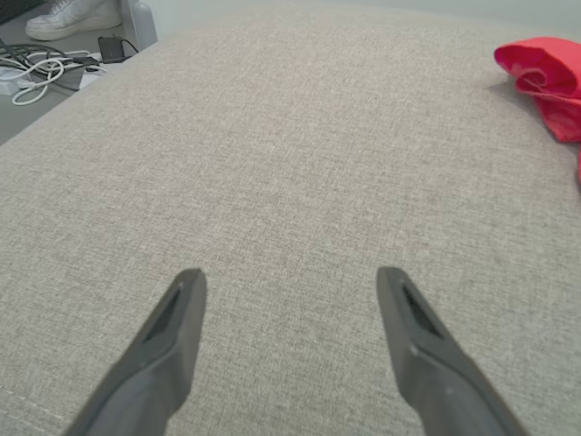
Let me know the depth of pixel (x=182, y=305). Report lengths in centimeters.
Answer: 8.9 cm.
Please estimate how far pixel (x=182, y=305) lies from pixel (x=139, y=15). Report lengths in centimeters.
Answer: 98.6 cm.
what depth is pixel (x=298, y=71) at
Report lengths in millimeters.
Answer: 321 mm.
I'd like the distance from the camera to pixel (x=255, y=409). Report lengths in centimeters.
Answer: 15.1 cm.
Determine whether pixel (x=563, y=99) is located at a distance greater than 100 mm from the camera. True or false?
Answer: True.
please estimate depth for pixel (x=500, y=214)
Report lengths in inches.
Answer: 7.9 in.
